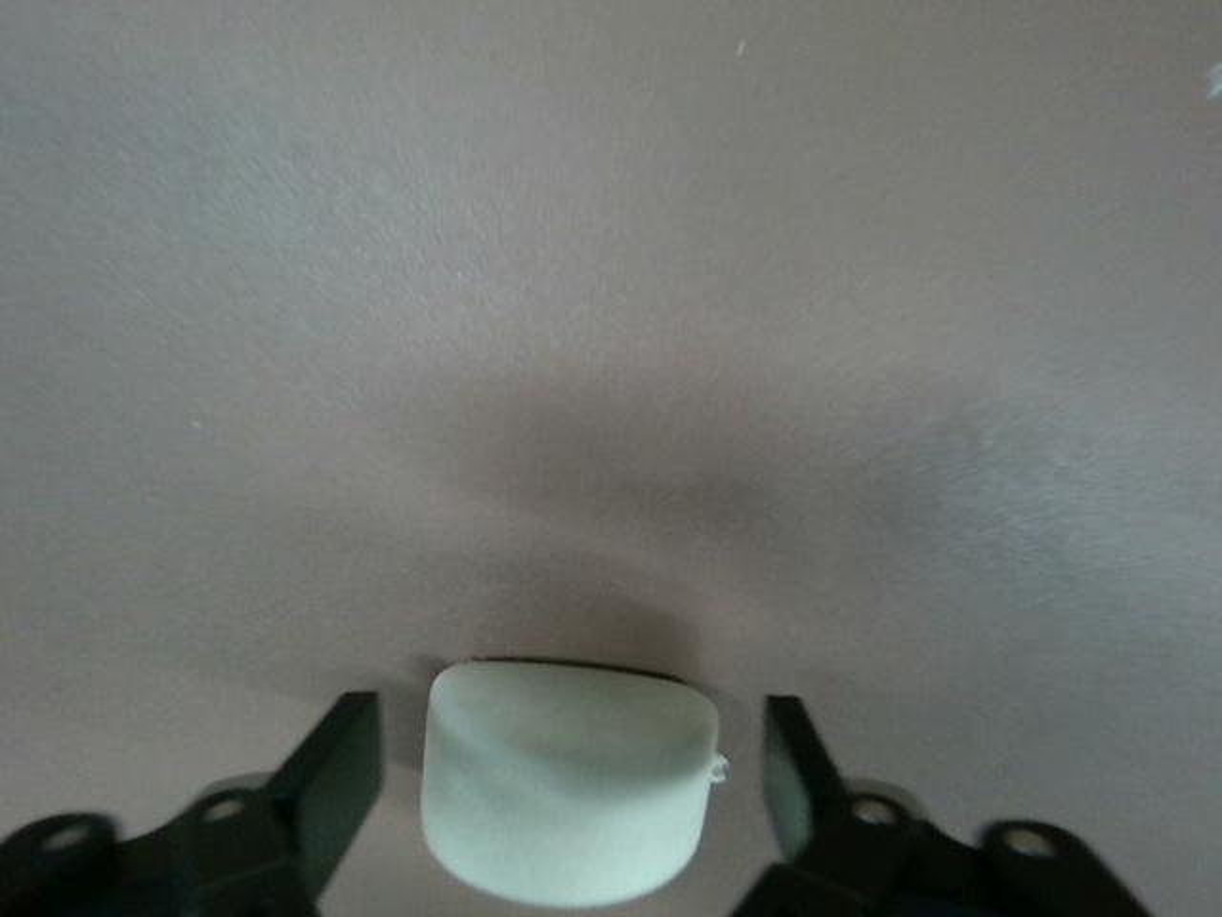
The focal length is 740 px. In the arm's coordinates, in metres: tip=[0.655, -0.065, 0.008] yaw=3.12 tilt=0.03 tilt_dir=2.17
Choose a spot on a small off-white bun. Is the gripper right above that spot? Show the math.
Small off-white bun: pixel (569, 780)
Where the gripper would land: (570, 746)
Gap right in the image ≈ 0.001 m
Gap up in the image ≈ 0.006 m (measured parallel to the ground, though from here the point appears below the landing spot)
Image right, in the arm's axes = (cos(yaw), sin(yaw)) = (cos(3.12), sin(3.12)) = (-1.000, 0.022)
Image up, in the arm's axes = (-sin(yaw), cos(yaw)) = (-0.022, -1.000)
Move = gap right × image right + gap up × image up = 0.001 × (-1.000, 0.022) + 0.006 × (-0.022, -1.000) = (-0.001, -0.006) m
New position = tip + move = (0.655, -0.065) + (-0.001, -0.006) = (0.654, -0.071) m
Distance to move = √((-0.001)² + (-0.006)²) = 0.006 m
Lined up (within 0.02 m)? 0.006 < 0.02, so yes
